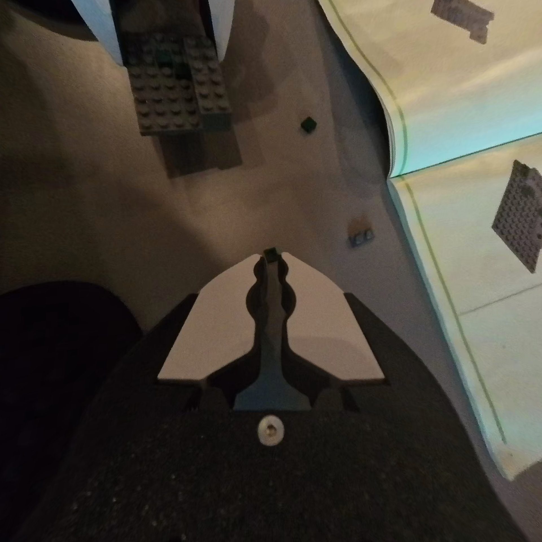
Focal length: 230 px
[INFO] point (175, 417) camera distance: 2.0 inches
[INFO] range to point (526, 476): 5.6 inches
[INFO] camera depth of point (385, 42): 6.1 inches
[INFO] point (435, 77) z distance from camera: 5.7 inches
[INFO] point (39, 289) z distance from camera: 5.0 inches
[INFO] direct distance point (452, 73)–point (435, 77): 0.5 inches
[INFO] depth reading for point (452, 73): 5.7 inches
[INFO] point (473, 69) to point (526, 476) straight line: 10.2 inches
